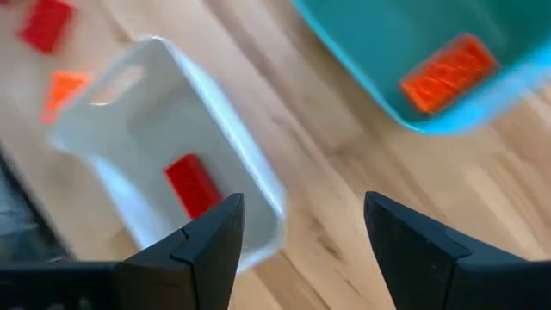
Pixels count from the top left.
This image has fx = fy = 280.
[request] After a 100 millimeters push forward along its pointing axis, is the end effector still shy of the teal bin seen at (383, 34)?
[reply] Yep.
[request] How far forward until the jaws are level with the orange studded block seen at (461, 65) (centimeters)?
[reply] About 16.0 centimeters, forward only.
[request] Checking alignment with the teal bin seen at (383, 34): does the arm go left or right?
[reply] Should be right.
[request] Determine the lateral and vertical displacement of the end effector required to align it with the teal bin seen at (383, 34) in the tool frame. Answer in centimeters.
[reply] To center the teal bin seen at (383, 34) on the tool axis, the gripper moves 8.5 centimeters right and 7.0 centimeters up.
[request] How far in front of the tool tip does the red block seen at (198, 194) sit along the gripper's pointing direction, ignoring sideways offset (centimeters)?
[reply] Approx. 15.5 centimeters.
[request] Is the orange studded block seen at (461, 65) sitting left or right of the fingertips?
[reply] Hmm, right.
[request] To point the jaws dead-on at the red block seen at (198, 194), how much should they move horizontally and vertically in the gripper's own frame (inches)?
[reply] In the gripper's frame, pointing the fingers straight at the red block seen at (198, 194) calls for a shift of 3.7 inches left and 3.1 inches down.
